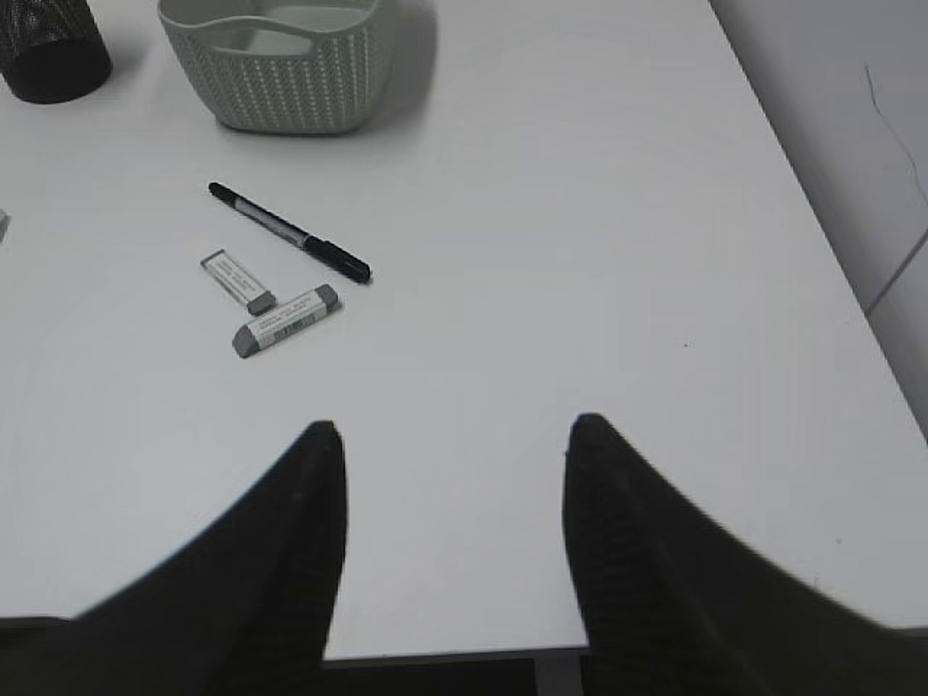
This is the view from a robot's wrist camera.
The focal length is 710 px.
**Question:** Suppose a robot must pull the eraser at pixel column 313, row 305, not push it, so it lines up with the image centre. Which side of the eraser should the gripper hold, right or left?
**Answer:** right

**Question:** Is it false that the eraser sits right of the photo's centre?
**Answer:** yes

